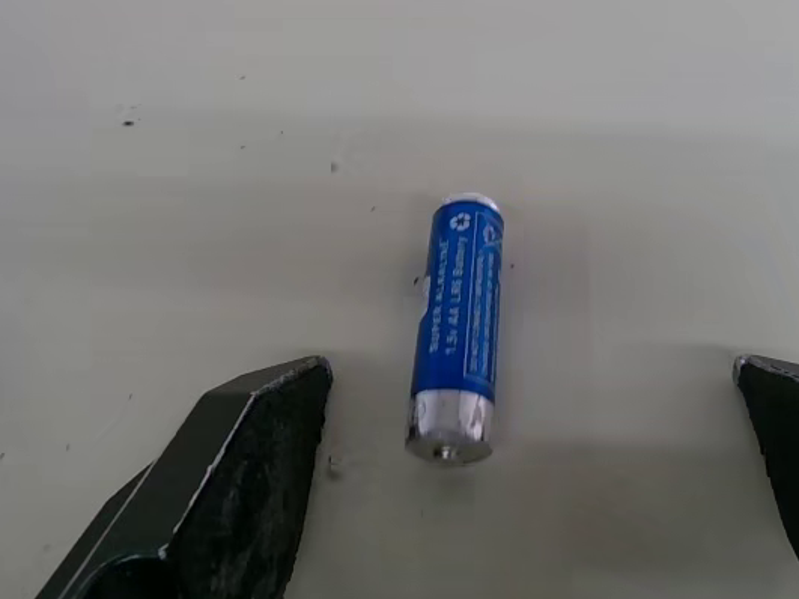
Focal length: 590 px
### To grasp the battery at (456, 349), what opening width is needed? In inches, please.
0.5 inches.

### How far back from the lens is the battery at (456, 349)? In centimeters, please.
9.1 centimeters.

